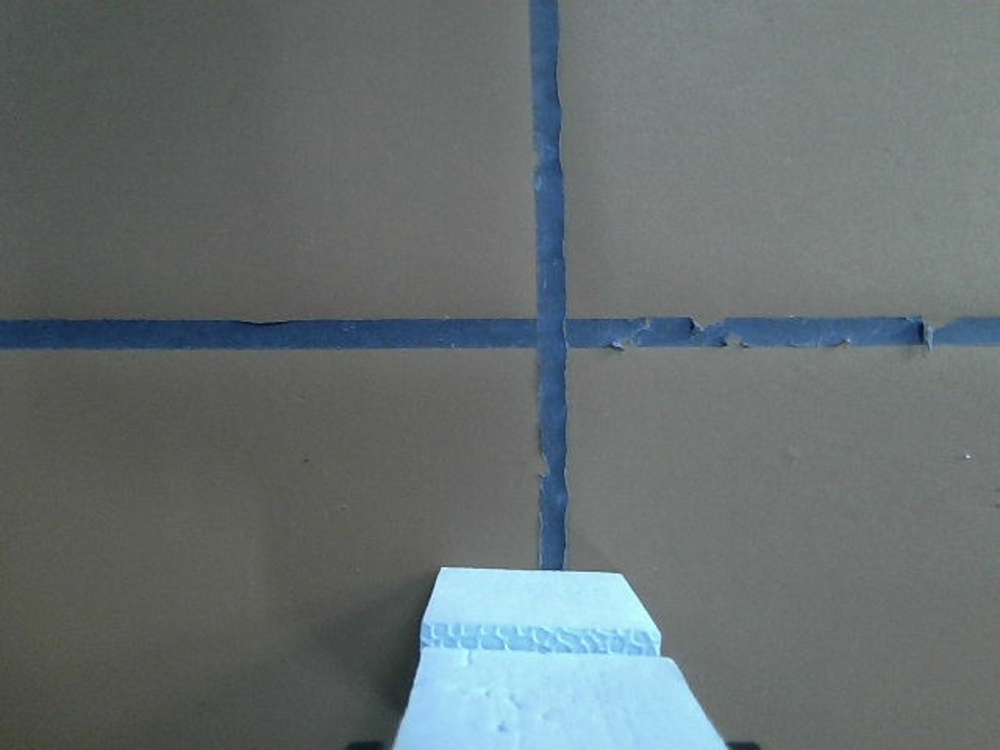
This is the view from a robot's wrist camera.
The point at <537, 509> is 0.0 cm above the work surface.
